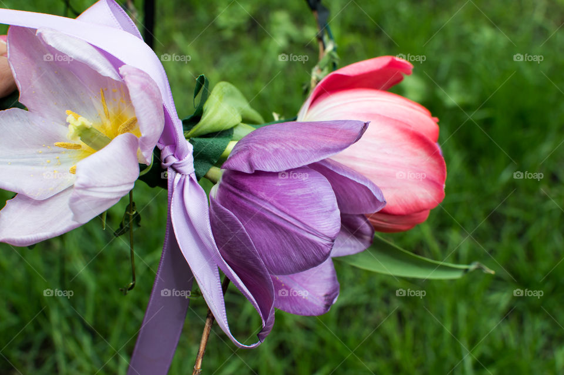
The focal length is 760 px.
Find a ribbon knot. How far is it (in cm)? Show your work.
Pixel: (177, 163)
Edges: (161, 152), (194, 170)
Size in the image = sqrt((194 - 161)**2 + (170 - 152)**2) = 38 px
True size ~ 1.1 cm
Distance from the camera = focal length * true size / size in the image = 760 * 1.1 / 38 = 22.0 cm
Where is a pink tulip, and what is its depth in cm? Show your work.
Pixel: (385, 139)
Edges: (347, 66), (426, 218)
Size in the image = sqrt((426 - 347)**2 + (218 - 66)**2) = 171 px
True size ~ 5.8 cm
Distance from the camera = focal length * true size / size in the image = 760 * 5.8 / 171 = 25.8 cm
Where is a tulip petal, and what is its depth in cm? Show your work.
Pixel: (292, 145)
Edges: (223, 164), (365, 129)
Size in the image = sqrt((365 - 223)**2 + (164 - 129)**2) = 146 px
True size ~ 4.4 cm
Distance from the camera = focal length * true size / size in the image = 760 * 4.4 / 146 = 22.9 cm
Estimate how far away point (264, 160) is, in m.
0.230
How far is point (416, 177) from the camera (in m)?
0.251
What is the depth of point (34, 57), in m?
0.229
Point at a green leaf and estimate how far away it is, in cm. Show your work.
Pixel: (406, 263)
Edges: (333, 258), (493, 272)
Size in the image = sqrt((493 - 333)**2 + (272 - 258)**2) = 161 px
True size ~ 6.2 cm
Distance from the camera = focal length * true size / size in the image = 760 * 6.2 / 161 = 29.3 cm
